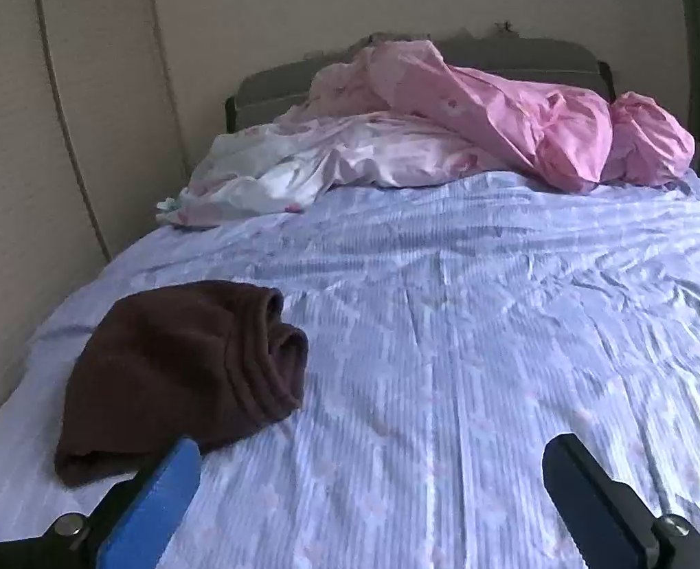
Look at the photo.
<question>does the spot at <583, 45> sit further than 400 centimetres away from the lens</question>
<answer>no</answer>
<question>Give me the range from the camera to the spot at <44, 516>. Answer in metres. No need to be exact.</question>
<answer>0.35</answer>
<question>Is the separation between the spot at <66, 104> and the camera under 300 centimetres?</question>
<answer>yes</answer>
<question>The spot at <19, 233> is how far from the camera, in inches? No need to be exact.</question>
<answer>44</answer>
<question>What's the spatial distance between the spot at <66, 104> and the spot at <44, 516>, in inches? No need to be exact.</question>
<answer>63</answer>
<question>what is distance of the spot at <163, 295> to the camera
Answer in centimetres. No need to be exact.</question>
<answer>51</answer>
